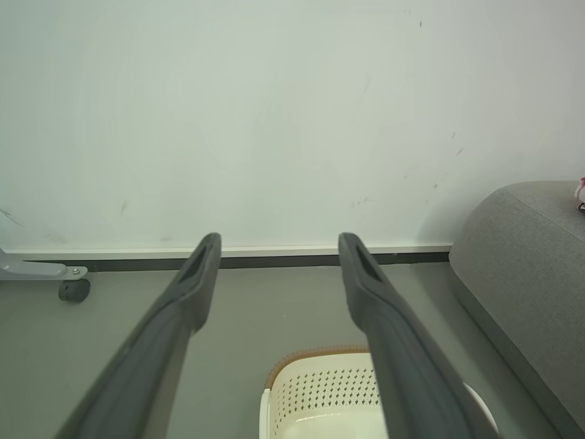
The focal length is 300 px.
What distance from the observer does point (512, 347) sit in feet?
1.794

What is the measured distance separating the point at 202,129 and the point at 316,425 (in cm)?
59.4

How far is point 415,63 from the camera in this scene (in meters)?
0.591

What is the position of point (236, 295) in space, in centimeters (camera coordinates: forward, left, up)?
(70.4, 13.6, -18.6)

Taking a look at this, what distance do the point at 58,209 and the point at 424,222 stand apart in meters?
0.895

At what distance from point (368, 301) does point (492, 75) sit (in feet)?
2.448

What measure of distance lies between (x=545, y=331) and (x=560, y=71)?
559 mm

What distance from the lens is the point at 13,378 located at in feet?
1.546

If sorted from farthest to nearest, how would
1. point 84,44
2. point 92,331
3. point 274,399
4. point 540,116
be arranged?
point 540,116
point 92,331
point 84,44
point 274,399

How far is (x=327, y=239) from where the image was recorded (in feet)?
2.553

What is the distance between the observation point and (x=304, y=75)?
0.571m

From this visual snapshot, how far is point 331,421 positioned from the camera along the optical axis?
499mm

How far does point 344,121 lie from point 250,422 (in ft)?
1.974

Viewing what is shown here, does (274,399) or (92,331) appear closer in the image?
(274,399)

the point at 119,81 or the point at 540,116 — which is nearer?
the point at 119,81

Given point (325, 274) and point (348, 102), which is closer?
point (348, 102)

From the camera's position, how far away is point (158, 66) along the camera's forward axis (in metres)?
0.522

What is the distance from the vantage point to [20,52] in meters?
0.471

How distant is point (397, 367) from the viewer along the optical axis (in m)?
0.067

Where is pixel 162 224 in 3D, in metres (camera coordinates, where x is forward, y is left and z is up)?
(0.680, 0.307, -0.012)

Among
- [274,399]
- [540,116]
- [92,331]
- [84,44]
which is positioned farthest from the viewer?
[540,116]

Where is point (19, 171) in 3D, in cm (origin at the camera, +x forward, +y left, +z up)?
(56.4, 56.6, 10.2)

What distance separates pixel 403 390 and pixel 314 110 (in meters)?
0.604
